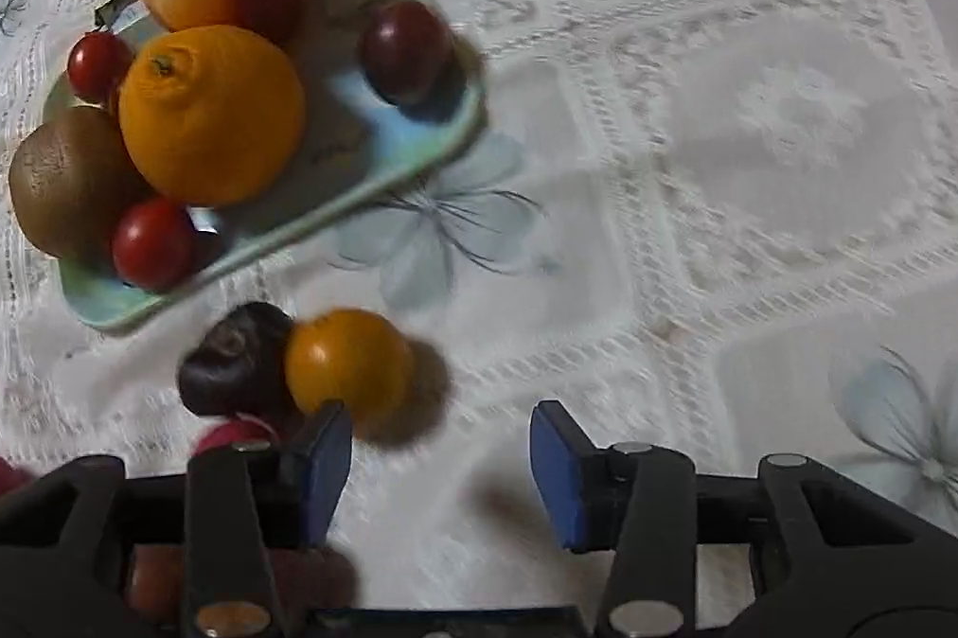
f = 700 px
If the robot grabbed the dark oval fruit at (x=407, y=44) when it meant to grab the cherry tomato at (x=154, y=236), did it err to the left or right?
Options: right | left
right

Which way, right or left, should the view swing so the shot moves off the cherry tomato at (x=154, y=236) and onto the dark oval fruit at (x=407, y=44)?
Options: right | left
right

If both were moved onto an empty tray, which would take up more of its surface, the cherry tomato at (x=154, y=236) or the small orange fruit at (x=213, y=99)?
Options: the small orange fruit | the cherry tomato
the small orange fruit

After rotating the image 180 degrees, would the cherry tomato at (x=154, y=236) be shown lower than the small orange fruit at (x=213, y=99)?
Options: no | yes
no

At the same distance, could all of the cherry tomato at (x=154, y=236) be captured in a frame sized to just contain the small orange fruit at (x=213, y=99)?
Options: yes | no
yes

